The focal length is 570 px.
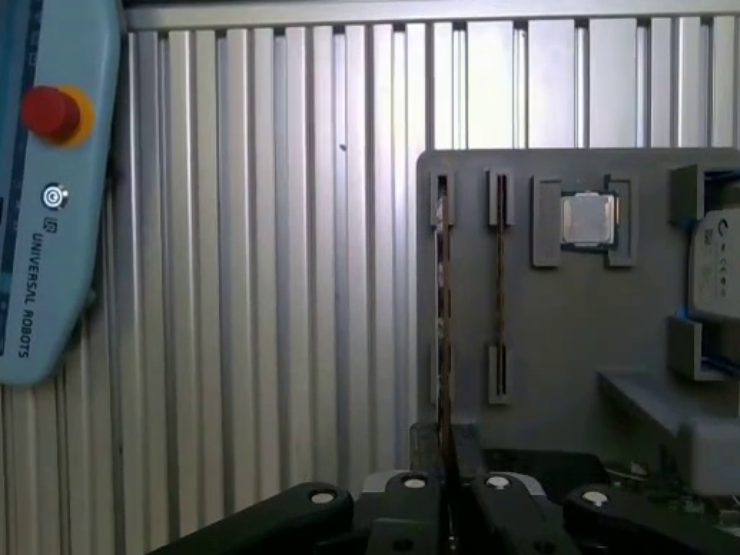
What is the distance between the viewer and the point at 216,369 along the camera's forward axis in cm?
38.9

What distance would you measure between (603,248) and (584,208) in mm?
28

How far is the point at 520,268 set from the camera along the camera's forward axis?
35.8 cm

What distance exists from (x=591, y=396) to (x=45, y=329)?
34.8 centimetres

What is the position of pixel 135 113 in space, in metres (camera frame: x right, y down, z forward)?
(-0.158, -0.111, 0.387)

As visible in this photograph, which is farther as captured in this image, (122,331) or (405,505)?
(122,331)

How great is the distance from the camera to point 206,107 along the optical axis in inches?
15.02

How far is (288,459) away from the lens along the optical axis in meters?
0.387

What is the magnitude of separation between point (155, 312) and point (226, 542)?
0.323 meters

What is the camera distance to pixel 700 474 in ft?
0.727

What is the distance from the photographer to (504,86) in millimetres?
358

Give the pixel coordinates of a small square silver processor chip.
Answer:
[588,219]

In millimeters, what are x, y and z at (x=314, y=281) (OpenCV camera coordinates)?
(-36, 2, 379)

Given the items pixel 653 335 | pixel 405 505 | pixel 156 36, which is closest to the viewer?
pixel 405 505

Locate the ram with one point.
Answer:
[445,348]

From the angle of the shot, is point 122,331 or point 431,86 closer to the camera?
point 431,86

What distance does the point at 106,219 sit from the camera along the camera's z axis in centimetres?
39.2

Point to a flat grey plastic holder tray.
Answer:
(574, 362)

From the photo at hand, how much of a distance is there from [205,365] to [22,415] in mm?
139

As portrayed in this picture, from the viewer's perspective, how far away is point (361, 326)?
0.376m
